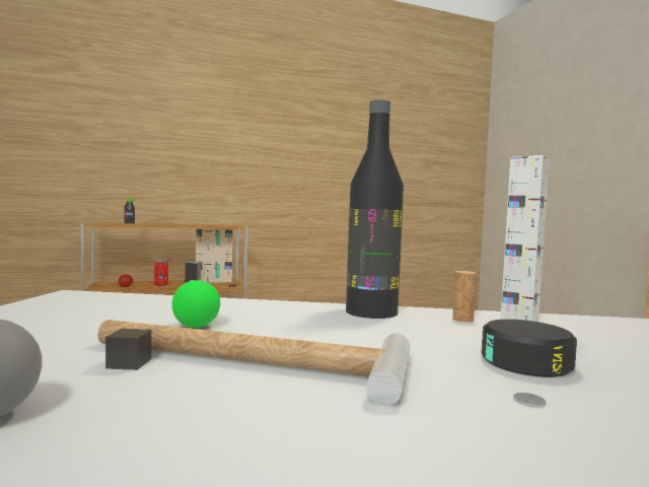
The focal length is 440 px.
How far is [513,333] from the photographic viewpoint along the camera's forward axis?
0.41m

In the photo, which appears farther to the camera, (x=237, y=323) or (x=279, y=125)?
(x=279, y=125)

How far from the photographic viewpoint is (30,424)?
28.5cm

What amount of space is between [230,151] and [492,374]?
2.50 meters

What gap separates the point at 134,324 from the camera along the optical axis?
0.44 m

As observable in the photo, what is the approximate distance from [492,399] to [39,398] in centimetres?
34.6

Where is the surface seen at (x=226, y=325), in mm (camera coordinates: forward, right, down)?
(544, -122, 102)

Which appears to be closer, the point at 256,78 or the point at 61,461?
the point at 61,461

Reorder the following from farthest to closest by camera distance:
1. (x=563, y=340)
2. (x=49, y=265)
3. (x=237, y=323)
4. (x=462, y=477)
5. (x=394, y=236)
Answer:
(x=49, y=265)
(x=394, y=236)
(x=237, y=323)
(x=563, y=340)
(x=462, y=477)

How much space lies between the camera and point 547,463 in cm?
25.9

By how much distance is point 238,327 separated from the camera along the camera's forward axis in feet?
1.76

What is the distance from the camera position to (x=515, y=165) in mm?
560

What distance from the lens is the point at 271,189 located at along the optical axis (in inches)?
110.19

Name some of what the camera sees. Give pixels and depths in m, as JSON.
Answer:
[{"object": "cylinder", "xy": [464, 296], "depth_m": 0.596}, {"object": "cube", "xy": [128, 349], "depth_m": 0.384}, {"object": "bottle", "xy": [375, 224], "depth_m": 0.593}, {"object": "hammer", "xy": [287, 353], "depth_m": 0.392}]

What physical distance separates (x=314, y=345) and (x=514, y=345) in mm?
184

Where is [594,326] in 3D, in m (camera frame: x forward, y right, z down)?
(0.599, 0.371, 0.113)

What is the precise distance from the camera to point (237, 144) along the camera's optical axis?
8.881 ft

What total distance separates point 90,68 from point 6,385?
262.1 centimetres
